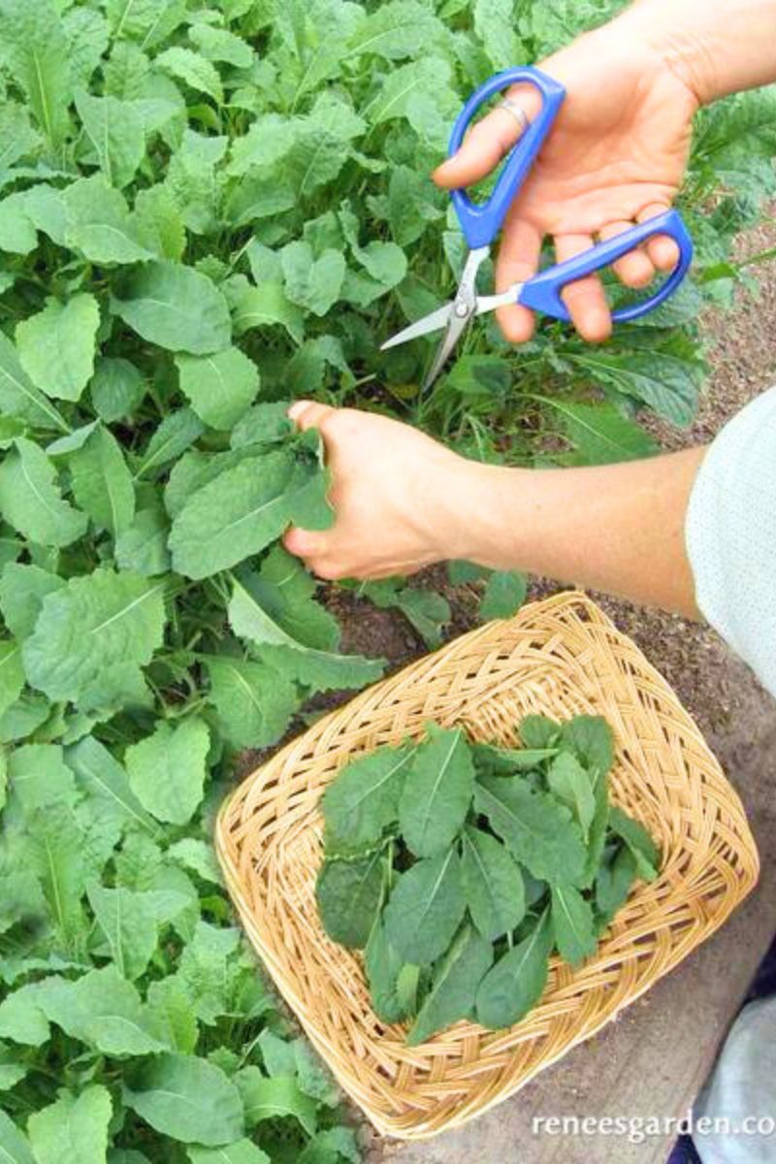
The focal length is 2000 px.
the blue plastic handle seen at <515, 159> end-to-end length (cm) ... 10
the pile of cut leaves seen at <477, 867> - width (cm) ... 18
the blue plastic handle seen at <515, 159> grasp width (cm) ... 4
the woven wicker basket seen at <491, 705> physical width (cm) ... 28
the basket rim seen at <355, 711> breadth (cm) ... 29
camera depth of the basket rim seen at <355, 711> (cm) ... 114
